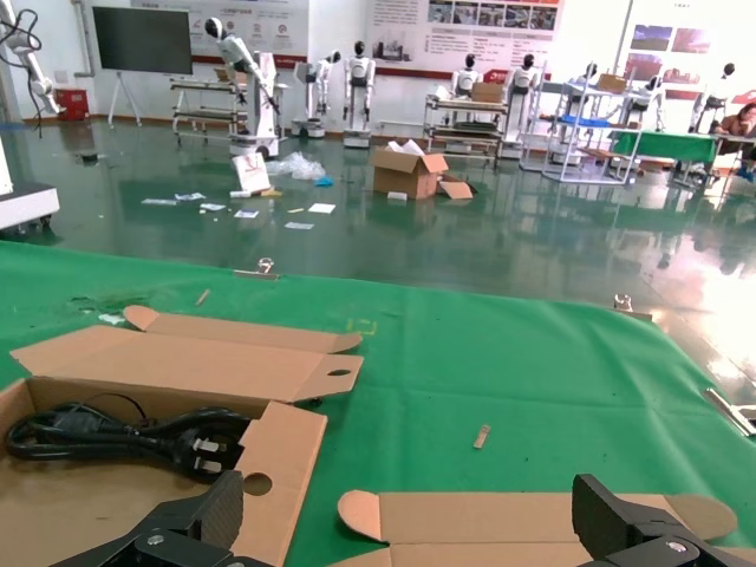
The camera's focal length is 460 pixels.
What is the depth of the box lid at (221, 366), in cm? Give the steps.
True size ≈ 32.1 cm
Opposite edges: (28, 346), (355, 381)
Apparent size = sqrt((355 - 28)^2 + (381 - 346)^2) = 329 px
Depth = focal length * true size / apparent size = 460 * 32.1 / 329 = 44.9 cm
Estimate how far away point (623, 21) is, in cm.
494.2
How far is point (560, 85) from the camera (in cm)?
488.0
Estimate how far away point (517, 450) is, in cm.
43.9
